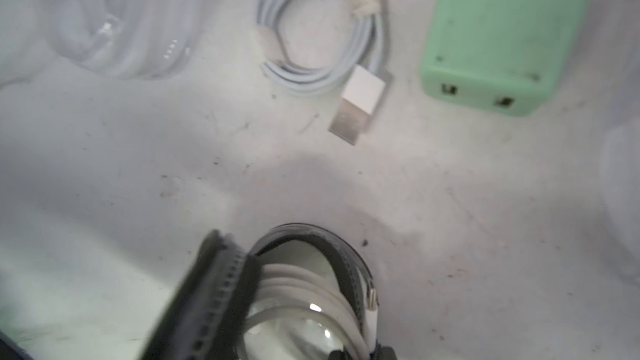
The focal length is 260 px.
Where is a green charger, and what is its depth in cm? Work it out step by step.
Pixel: (500, 35)
Opposite edges: (430, 26), (568, 56)
Size in the image = √((568 − 430)² + (56 − 26)²) = 141 px
Real size ≈ 3.9 cm
Distance = focal length × real size / size in the image = 260 × 3.9 / 141 = 7.2 cm
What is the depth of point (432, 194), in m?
0.11
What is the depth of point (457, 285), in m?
0.11
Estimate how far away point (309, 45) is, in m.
0.12
